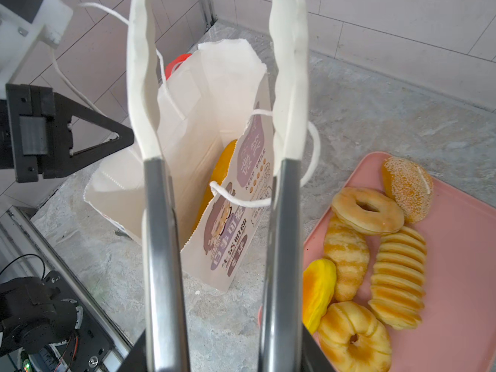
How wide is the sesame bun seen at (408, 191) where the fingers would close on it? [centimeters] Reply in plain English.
A gripper closing on the sesame bun seen at (408, 191) needs an opening of about 7.0 cm.
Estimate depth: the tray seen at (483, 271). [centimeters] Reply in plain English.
The distance between the lens and the tray seen at (483, 271) is 38.0 cm.
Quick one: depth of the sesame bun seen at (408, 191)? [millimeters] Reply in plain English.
The distance between the lens and the sesame bun seen at (408, 191) is 400 mm.
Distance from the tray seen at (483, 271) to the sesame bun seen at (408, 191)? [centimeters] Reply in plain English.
The direct distance between the sesame bun seen at (408, 191) and the tray seen at (483, 271) works out to 15.2 cm.
